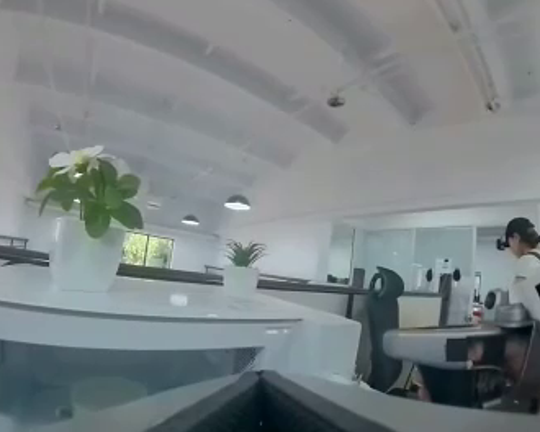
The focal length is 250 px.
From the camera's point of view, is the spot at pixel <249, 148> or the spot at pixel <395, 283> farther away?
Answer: spot at pixel <249, 148>
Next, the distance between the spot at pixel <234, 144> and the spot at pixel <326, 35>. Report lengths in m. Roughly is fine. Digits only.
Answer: 2.5
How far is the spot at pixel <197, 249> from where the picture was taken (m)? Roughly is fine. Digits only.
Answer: 5.3
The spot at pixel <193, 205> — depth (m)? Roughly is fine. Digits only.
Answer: 5.4
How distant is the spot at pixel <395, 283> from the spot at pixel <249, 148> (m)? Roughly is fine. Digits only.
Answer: 3.7
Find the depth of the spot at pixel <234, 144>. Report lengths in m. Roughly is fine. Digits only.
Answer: 4.4
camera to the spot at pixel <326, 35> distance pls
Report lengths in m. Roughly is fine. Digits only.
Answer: 2.3
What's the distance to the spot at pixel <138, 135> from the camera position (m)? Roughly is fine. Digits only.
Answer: 4.0
